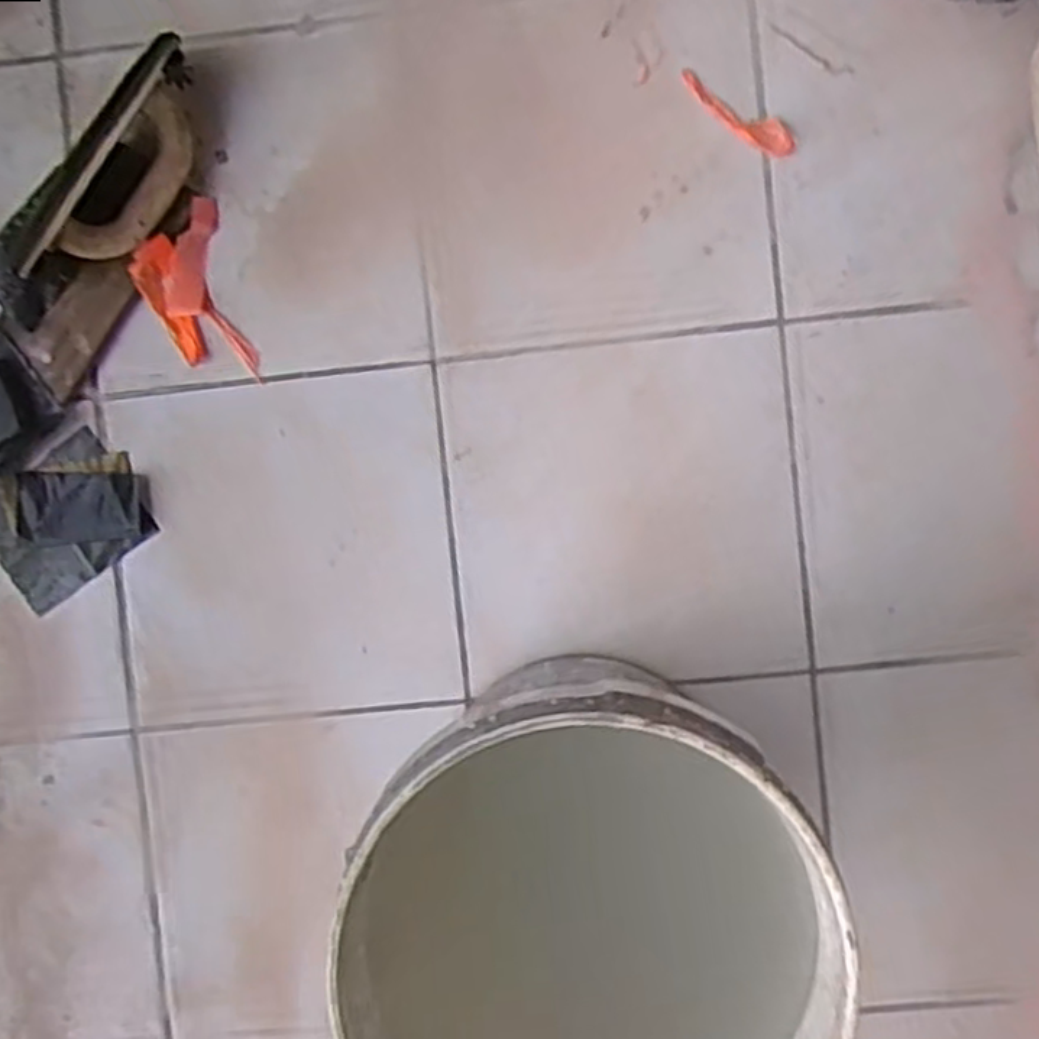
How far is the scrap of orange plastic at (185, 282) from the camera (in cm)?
90.4
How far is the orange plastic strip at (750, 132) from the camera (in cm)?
89.0
